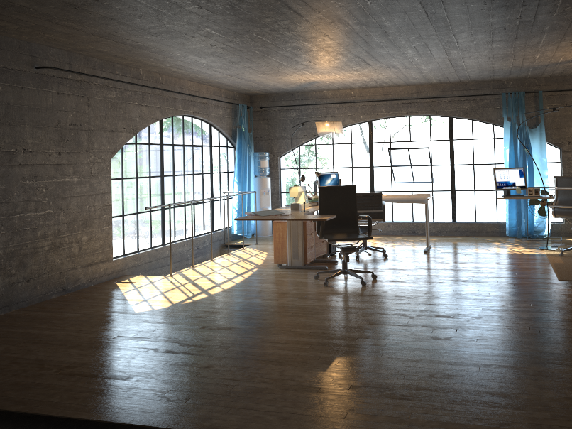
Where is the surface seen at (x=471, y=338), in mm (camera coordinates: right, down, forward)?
(1324, 875, 4568)

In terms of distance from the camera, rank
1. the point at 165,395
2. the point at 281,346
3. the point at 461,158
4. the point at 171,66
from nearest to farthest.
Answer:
the point at 165,395 < the point at 281,346 < the point at 171,66 < the point at 461,158

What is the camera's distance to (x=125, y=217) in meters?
33.5

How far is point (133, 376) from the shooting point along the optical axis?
159 inches

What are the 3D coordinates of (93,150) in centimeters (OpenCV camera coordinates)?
(-213, -71, 696)

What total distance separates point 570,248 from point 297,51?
14.1 ft

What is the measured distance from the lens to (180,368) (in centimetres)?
415

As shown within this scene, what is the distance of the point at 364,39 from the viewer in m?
6.20

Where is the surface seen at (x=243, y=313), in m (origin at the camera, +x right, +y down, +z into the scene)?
(-0.37, 0.84, 5.53)

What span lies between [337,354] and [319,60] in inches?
167

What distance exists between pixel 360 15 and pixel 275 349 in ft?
9.11

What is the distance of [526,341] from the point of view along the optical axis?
4.45 m

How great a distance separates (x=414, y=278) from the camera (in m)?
6.87

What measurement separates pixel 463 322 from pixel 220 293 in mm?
2468

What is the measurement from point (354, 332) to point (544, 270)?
3293 millimetres

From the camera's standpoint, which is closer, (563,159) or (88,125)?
(88,125)

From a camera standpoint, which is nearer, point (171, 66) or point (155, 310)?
point (155, 310)

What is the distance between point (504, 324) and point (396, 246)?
442cm

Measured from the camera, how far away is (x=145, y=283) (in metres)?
7.08

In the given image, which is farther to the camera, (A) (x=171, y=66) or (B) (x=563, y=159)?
(B) (x=563, y=159)

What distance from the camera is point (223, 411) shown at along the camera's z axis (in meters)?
3.42

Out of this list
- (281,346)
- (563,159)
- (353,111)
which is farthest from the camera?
(353,111)

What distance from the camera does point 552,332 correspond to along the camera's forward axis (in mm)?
4642
